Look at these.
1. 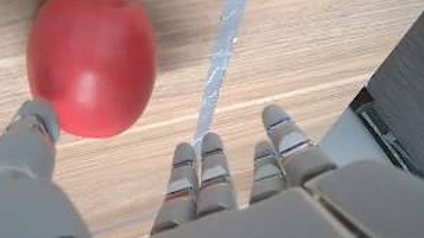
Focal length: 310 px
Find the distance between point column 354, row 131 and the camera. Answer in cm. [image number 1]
195.6cm
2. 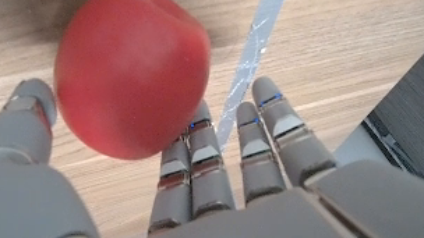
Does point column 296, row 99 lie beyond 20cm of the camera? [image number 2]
yes
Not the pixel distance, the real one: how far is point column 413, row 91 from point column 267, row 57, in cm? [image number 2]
163.5cm
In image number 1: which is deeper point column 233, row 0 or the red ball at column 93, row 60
point column 233, row 0
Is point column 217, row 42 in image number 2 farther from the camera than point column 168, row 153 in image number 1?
no
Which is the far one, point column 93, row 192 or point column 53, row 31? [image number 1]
point column 93, row 192
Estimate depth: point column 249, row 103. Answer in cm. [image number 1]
34.8cm
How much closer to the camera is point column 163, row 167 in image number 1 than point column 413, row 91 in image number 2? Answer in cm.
124.0cm
